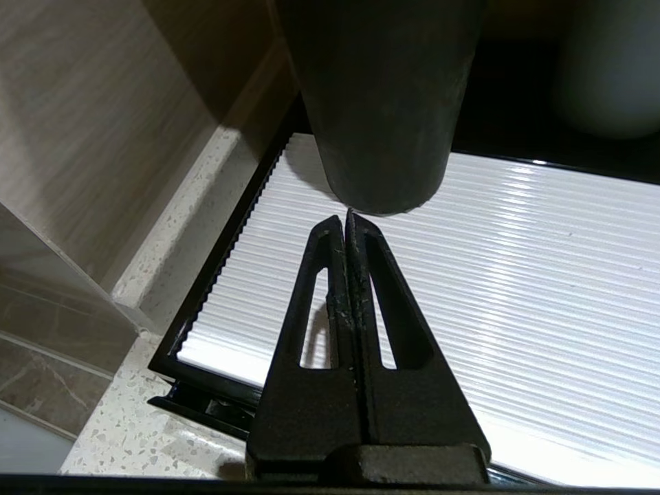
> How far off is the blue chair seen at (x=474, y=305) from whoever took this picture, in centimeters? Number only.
not visible
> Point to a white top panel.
(x=554, y=310)
